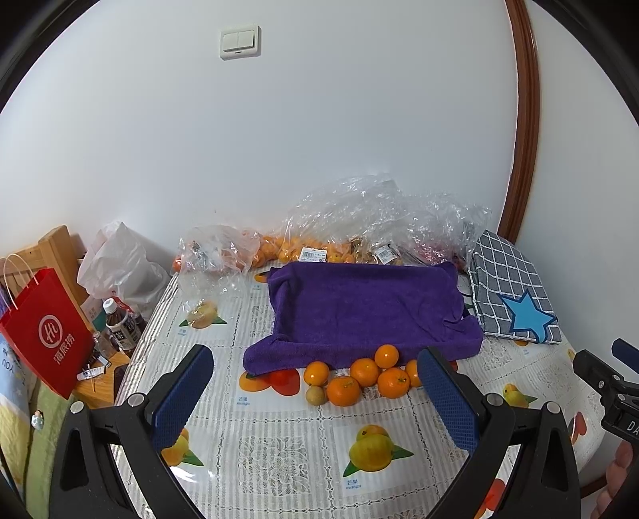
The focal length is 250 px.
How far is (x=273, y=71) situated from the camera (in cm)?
40.1

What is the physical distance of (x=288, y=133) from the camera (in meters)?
0.490

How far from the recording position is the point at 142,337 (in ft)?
1.168

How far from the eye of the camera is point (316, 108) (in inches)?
18.22

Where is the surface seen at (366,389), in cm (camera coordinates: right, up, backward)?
(6.8, -15.4, -30.7)

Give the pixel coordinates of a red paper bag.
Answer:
(43,319)

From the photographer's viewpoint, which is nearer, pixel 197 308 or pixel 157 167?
pixel 197 308

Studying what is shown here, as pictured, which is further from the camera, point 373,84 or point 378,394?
point 373,84

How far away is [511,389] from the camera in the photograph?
10.79 inches

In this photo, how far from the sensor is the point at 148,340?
1.146 ft

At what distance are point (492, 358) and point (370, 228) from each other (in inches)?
15.15

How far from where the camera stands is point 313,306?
0.436m

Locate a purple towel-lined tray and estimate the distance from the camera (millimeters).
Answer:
[359,303], 445 millimeters

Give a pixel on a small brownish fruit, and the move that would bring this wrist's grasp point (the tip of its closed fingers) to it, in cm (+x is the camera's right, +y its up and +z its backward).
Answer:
[315,396], offset (-0.1, -11.3, -15.0)

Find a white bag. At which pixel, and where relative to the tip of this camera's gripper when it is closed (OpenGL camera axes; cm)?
[119, 267], offset (-45.9, 5.6, -30.9)

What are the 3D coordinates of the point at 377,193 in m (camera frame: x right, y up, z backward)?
(0.148, 0.200, -0.558)

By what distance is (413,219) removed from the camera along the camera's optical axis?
1.755 feet

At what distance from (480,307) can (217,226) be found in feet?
1.861

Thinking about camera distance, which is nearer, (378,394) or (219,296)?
(378,394)

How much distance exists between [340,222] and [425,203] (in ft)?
0.659

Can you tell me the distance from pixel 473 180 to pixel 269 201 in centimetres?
58.1
